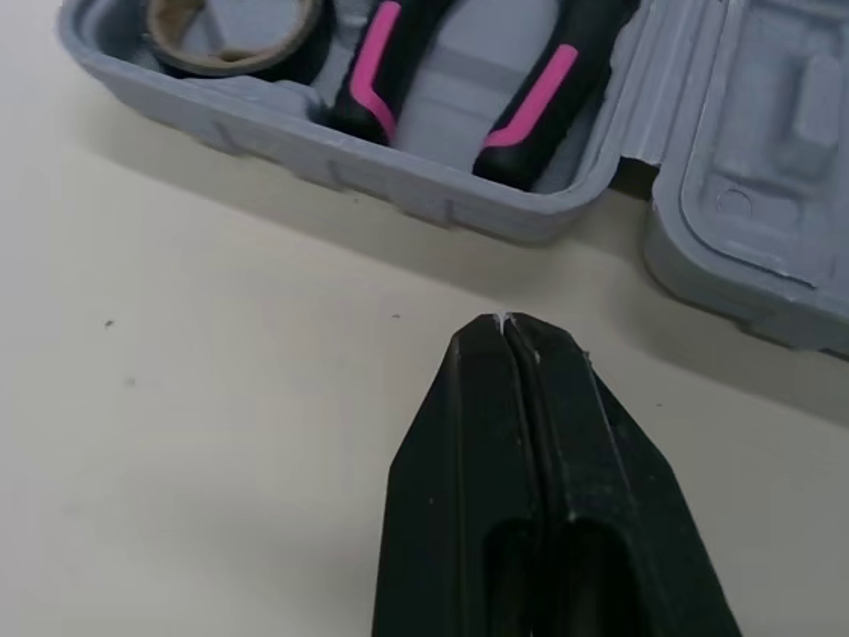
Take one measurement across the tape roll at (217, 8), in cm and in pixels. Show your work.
True span ~ 4.0 cm
Opposite edges: (146, 5), (331, 14)
Span in pixels = sqrt((331 - 146)**2 + (14 - 5)**2) = 185 px
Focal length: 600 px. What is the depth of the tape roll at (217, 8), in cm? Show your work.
Depth = focal length * true span / span in pixels = 600 * 4.0 / 185 = 13.0 cm
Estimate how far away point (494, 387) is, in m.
0.072
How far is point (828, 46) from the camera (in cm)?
14.1
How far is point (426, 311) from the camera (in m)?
0.123
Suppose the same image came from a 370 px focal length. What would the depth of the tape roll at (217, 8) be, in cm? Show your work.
Depth = focal length * true span / span in pixels = 370 * 4.0 / 185 = 8.0 cm
